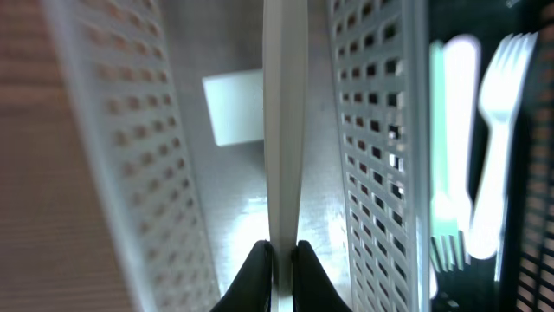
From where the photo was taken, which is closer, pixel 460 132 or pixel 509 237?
pixel 460 132

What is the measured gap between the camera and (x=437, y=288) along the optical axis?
0.221 meters

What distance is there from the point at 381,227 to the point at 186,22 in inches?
6.61

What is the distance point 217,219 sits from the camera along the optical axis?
205 mm

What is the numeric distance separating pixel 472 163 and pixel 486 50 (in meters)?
0.074

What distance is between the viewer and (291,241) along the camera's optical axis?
0.297ft

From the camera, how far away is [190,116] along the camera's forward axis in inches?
7.38

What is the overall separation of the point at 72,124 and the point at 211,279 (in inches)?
5.77

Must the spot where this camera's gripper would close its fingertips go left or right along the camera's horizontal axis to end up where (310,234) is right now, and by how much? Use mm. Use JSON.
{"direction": "right", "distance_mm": 24}

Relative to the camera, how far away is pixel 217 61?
7.11 inches

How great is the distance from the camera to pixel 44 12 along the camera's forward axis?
17.0 centimetres

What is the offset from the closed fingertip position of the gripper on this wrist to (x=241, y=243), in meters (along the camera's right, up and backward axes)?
(-0.027, -0.031, -0.114)

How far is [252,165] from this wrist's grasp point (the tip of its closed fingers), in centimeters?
10.7

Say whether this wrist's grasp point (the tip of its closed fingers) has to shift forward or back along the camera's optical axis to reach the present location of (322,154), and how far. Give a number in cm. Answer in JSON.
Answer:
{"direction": "forward", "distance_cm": 10.2}

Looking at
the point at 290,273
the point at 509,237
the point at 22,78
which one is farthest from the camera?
the point at 509,237

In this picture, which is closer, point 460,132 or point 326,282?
point 326,282

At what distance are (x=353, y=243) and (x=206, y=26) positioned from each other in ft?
0.581

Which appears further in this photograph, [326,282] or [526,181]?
[526,181]

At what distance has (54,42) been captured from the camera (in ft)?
0.571

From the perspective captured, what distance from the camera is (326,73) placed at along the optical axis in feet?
0.606

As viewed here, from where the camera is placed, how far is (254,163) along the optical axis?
0.645 ft

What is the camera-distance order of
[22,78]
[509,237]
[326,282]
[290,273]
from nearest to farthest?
[326,282]
[290,273]
[22,78]
[509,237]

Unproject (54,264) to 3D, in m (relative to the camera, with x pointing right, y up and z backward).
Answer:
(-0.167, -0.080, -0.207)

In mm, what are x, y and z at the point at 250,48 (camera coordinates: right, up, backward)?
(-18, 69, -180)

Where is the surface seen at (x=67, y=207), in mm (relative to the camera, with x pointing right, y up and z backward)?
(-150, -36, -198)

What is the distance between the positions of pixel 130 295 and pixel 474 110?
28.4 cm

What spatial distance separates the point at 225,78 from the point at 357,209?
121 millimetres
